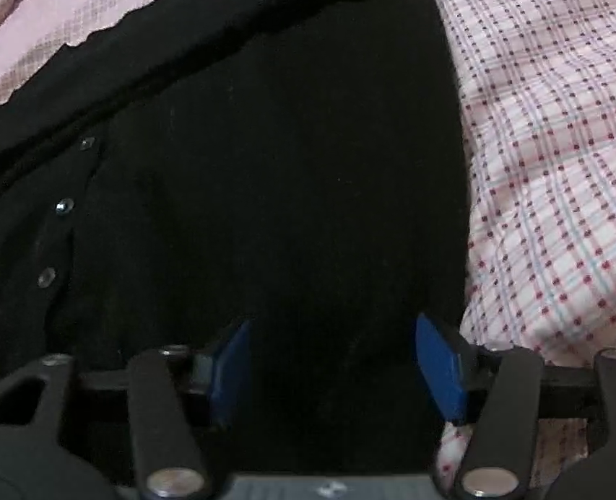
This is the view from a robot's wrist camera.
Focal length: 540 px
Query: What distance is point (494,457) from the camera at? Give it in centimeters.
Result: approx. 6 cm
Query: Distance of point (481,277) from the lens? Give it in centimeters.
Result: approx. 16 cm
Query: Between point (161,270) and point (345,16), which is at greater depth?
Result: point (345,16)
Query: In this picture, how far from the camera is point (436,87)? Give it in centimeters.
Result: approx. 20 cm
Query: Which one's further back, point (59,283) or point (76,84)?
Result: point (76,84)
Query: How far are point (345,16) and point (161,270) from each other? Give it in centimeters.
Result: approx. 16 cm
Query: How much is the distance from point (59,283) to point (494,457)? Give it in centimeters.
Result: approx. 22 cm
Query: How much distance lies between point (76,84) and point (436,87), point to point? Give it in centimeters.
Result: approx. 33 cm
